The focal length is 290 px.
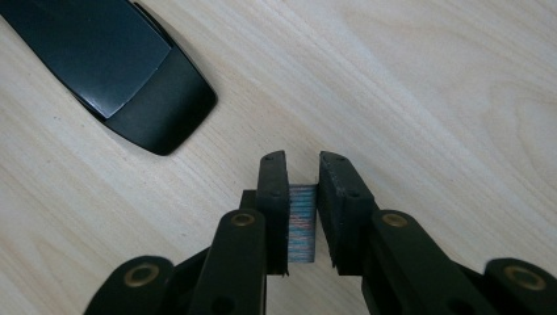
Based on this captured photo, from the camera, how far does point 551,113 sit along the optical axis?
0.124m

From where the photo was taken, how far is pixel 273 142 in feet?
0.431

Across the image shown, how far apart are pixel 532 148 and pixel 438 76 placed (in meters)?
0.051

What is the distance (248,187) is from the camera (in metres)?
0.131

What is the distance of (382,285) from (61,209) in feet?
0.483

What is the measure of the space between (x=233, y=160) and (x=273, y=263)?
0.064m

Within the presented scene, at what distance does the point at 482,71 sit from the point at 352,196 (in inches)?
4.01

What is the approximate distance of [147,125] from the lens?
0.123 m

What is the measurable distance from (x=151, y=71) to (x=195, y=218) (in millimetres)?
68

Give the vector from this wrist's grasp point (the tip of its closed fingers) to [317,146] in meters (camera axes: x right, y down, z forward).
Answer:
(0.009, -0.012, 0.018)

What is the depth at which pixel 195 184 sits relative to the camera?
0.435 feet

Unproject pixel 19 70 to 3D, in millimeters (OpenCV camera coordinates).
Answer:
(-130, -44, 142)

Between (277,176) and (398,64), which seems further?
(398,64)

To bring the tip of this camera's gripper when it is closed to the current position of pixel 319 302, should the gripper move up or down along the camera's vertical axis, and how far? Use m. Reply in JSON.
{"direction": "down", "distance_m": 0.058}

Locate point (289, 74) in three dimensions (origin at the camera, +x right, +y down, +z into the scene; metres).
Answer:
(0.005, -0.039, 0.133)

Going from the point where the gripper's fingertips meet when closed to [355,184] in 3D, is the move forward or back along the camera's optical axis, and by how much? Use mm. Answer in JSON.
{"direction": "back", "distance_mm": 34}

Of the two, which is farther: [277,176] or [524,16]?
[524,16]

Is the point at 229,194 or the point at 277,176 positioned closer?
the point at 277,176

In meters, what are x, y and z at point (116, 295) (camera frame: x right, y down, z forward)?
(-0.029, 0.025, 0.050)

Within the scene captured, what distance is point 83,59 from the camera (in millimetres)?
124

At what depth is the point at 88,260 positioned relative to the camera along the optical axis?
13.4cm

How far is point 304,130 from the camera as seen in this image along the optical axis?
5.15 inches

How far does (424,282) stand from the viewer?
5.0 cm

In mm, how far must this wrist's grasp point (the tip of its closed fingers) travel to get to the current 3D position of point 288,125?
29

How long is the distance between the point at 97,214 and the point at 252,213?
102 millimetres
